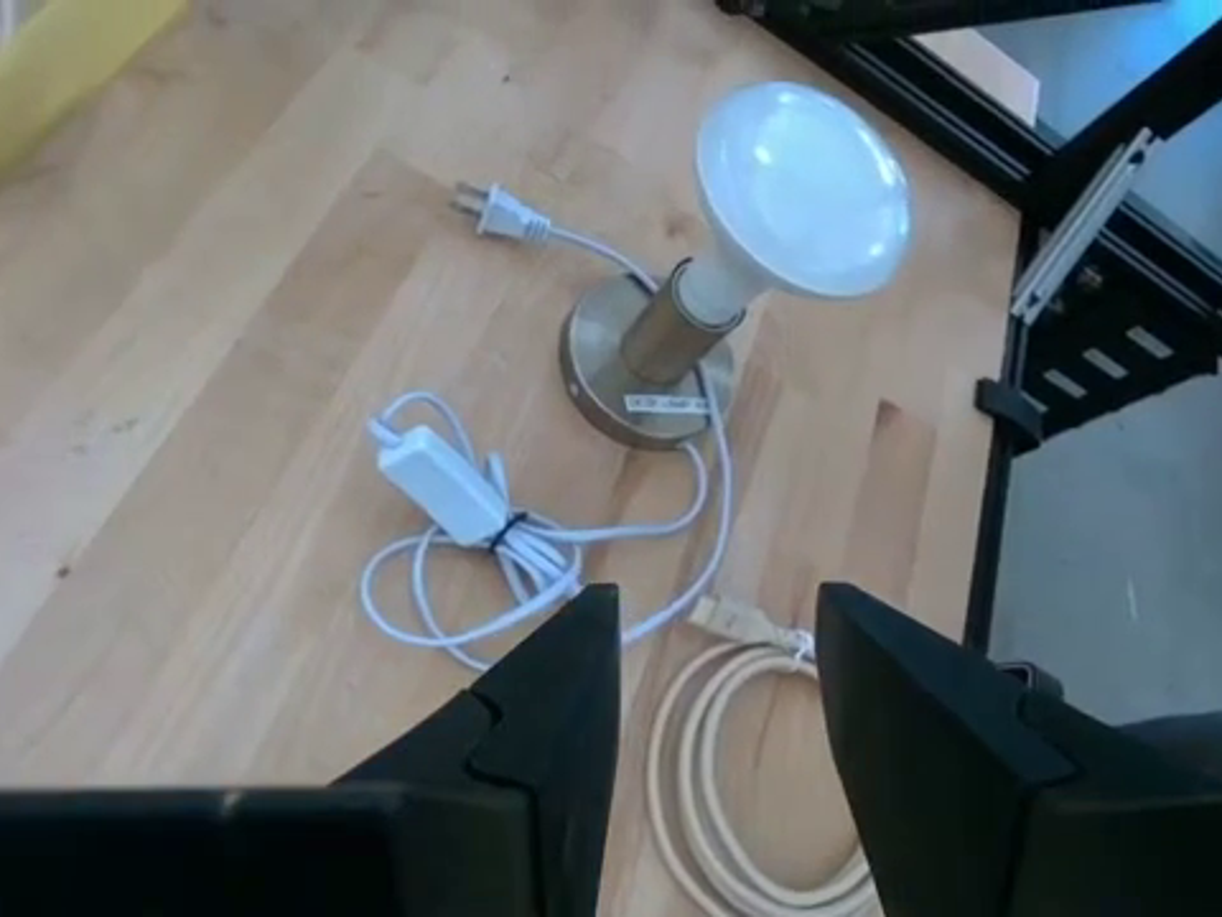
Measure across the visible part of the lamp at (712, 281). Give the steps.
Real size ≈ 18.9 cm
Edge pixels: (582, 412), (867, 128)
Size in pixels = √((867 − 582)² + (412 − 128)²) = 402 px
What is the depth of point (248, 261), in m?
0.38
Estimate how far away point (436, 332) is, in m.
0.41
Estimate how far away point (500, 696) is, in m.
0.07
